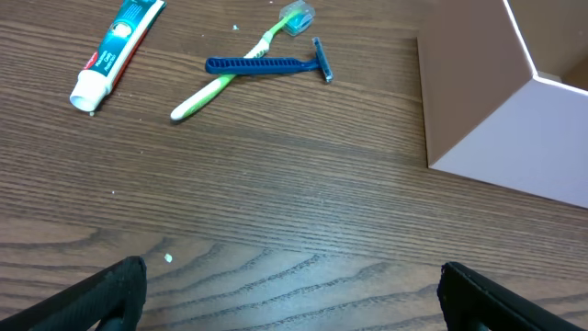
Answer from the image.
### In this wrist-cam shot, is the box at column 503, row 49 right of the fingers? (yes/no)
Yes

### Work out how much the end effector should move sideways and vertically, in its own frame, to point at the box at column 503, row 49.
Right: 13.9 cm; up: 5.6 cm

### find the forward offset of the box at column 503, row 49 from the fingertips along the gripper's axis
Approx. 14.2 cm

